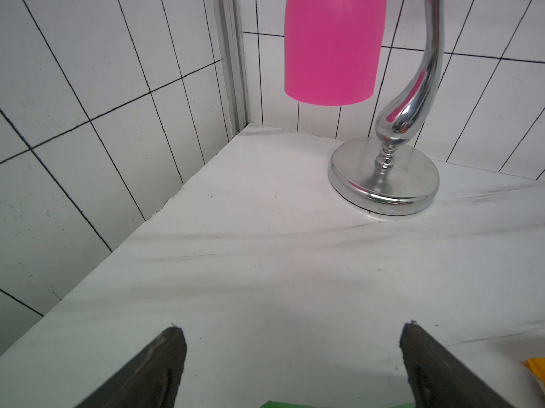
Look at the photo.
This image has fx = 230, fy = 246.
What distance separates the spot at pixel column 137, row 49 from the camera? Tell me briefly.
Estimated at 29.9 cm.
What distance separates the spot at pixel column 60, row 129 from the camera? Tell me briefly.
Estimated at 24.8 cm.
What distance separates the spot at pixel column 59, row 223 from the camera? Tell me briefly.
Estimated at 26.2 cm.
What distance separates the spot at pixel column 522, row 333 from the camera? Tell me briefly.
Estimated at 18.0 cm.
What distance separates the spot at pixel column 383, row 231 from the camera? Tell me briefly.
Estimated at 25.4 cm.
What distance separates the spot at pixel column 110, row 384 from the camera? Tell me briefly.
Estimated at 6.6 cm.
